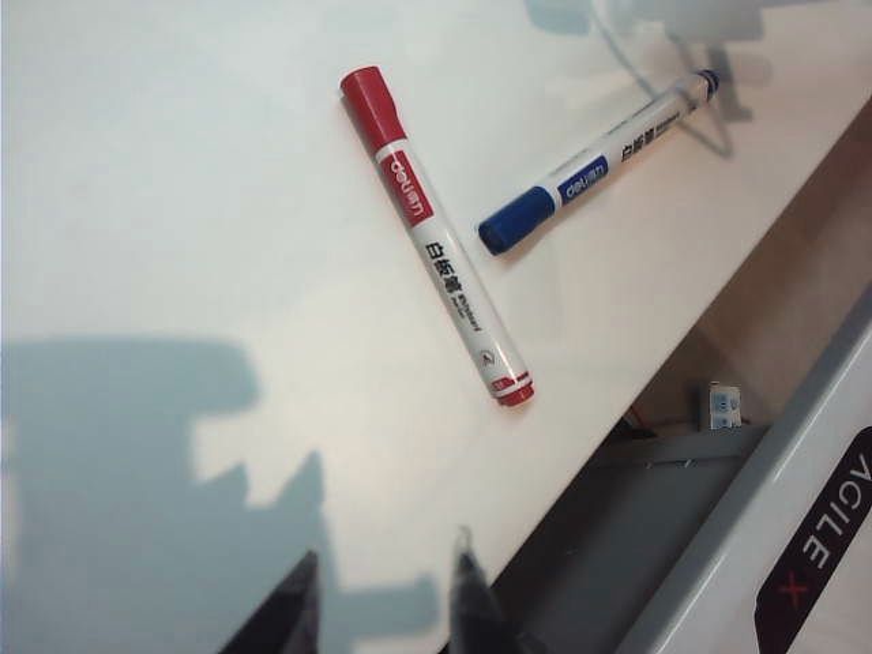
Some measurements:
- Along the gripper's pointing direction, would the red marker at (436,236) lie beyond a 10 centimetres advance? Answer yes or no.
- yes
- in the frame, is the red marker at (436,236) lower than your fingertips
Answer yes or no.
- no
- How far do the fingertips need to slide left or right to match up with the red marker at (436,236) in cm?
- right 0.3 centimetres
